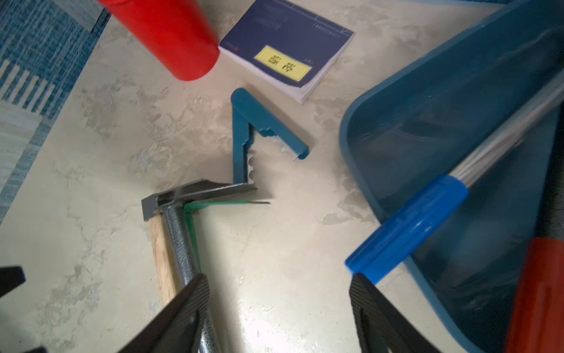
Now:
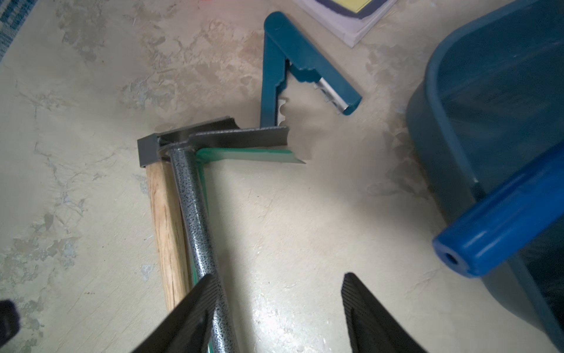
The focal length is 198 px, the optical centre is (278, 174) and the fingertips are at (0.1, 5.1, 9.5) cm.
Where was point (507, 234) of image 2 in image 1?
[383, 255]
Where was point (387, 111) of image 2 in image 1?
[334, 152]
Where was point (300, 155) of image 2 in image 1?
[267, 196]
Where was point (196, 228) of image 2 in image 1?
[185, 267]
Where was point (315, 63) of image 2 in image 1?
[270, 124]
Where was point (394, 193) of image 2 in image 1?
[345, 220]
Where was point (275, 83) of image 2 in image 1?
[242, 142]
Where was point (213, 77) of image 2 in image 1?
[198, 141]
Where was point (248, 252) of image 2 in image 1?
[232, 283]
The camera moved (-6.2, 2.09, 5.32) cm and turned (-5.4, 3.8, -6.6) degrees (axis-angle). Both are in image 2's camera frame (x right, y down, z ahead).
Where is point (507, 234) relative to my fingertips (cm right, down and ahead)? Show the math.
Match in image 1: (383, 255)
Lens distortion: small
Without the rotation = (383, 255) rotated by (5.4, -3.8, 6.6) degrees = (355, 242)
Disparity in x = 355 − 507 = -152 px
Pixels from centre = 355 − 278 = 77 px
Depth = (focal length × move right − pixels from centre × move ahead) ÷ disparity = (198 × (-6.2) − 77 × 5.32) ÷ (-152) = (-1227.6 − 409.64) ÷ (-152) = -1637.24 ÷ (-152) = 10.8 cm
Right of the camera ≈ 12.5 cm
Down from the camera ≈ 3.0 cm
From the fingertips = (right, down, depth) − fingertips = (12.5, 3.0, 10.8) − (0.1, 5.1, 9.5) = (12.4, -2.1, 1.3) cm
Between the fingers? no
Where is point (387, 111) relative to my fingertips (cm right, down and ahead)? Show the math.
Match in image 1: (334, 152)
Lens distortion: small
Without the rotation = (334, 152) rotated by (5.4, -3.8, 6.6) degrees = (324, 139)
Disparity in x = 324 − 387 = -63 px
Pixels from centre = 324 − 278 = 46 px
Depth = (focal length × move right − pixels from centre × move ahead) ÷ disparity = (198 × (-6.2) − 46 × 5.32) ÷ (-63) = (-1227.6 − 244.72) ÷ (-63) = -1472.32 ÷ (-63) = 23.4 cm
Right of the camera ≈ 12.8 cm
Down from the camera ≈ -7.0 cm
From the fingertips = (right, down, depth) − fingertips = (12.8, -7.0, 23.4) − (0.1, 5.1, 9.5) = (12.7, -12.1, 13.9) cm
Between the fingers? no
